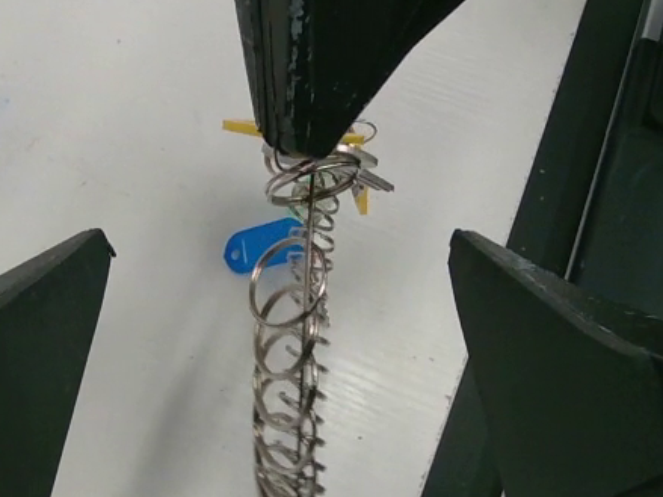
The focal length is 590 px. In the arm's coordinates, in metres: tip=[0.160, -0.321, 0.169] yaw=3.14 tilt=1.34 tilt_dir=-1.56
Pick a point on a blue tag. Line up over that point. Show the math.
Blue tag: at (246, 245)
Spot straight below the gripper: (299, 349)
Offset right in the image: about -0.027 m
Offset up in the image: about 0.054 m
Image right, in the arm's axes = (cos(yaw), sin(yaw)) = (cos(3.14), sin(3.14)) = (-1.000, 0.002)
Image up, in the arm's axes = (-sin(yaw), cos(yaw)) = (-0.002, -1.000)
Move = offset right * image right + offset up * image up = -0.027 * (-1.000, 0.002) + 0.054 * (-0.002, -1.000) = (0.027, -0.054) m
Goal = tip + move = (0.160, -0.321) + (0.027, -0.054) = (0.187, -0.375) m
Length of the move = sqrt(0.027^2 + (-0.054)^2) = 0.060 m
Lined up already (within 0.02 m)? 0.060 >= 0.02, so no
